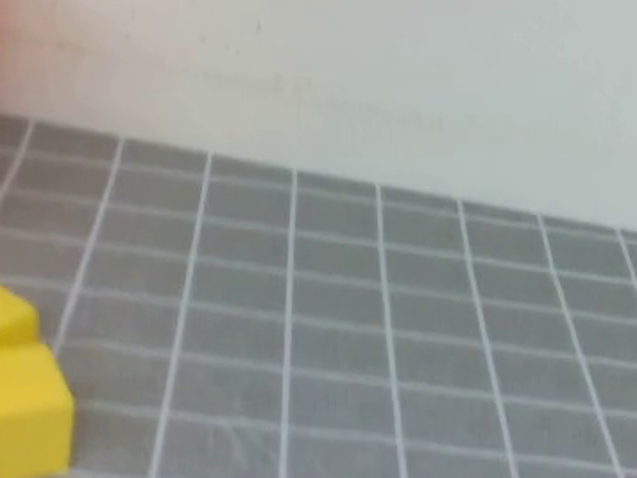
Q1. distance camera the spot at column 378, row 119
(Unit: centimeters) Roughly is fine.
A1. 61

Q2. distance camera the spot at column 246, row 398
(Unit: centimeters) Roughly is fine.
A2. 45

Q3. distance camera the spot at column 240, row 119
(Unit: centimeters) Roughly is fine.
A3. 62

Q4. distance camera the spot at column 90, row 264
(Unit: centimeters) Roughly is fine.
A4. 51

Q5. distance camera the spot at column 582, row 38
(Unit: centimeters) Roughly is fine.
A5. 58

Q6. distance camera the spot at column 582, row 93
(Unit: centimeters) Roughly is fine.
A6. 60

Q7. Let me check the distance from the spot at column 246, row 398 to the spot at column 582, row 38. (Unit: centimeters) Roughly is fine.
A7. 28

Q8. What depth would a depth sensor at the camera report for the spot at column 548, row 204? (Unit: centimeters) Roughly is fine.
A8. 63

